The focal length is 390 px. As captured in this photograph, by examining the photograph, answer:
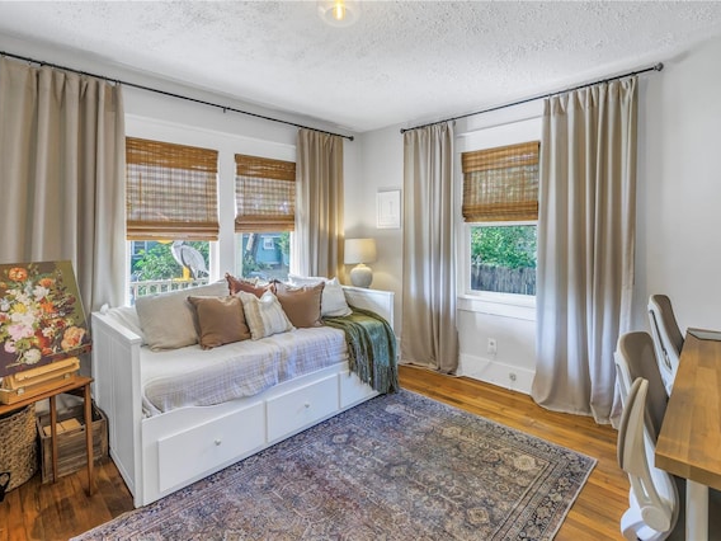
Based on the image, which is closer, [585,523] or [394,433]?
[585,523]

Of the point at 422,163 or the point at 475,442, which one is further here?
the point at 422,163

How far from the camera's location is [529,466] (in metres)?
2.20

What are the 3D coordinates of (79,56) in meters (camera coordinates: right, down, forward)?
(-1.79, -1.37, 2.53)

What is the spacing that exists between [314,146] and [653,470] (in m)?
3.53

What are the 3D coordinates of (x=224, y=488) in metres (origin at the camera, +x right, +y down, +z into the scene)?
(-0.71, 1.13, 2.05)

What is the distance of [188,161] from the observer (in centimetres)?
308

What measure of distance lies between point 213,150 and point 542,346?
3.06 metres

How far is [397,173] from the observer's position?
406cm

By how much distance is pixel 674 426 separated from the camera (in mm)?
1033

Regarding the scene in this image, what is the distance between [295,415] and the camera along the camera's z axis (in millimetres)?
2545

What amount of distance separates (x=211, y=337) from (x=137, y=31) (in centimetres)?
182

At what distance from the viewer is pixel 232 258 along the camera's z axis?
3.39 metres

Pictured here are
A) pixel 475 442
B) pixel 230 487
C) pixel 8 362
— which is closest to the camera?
pixel 8 362

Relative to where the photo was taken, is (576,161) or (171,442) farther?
(576,161)

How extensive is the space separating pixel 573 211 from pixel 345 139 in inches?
94.3

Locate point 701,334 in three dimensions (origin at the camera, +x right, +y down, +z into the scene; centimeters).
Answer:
(178, 34, 202)

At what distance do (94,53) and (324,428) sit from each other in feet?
9.34

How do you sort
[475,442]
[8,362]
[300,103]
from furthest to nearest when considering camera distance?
[300,103] > [475,442] > [8,362]

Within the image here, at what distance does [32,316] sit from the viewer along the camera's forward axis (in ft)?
5.91

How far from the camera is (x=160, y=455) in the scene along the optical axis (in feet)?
6.38

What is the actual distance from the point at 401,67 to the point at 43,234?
2.49m

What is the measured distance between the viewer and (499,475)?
2.12 metres
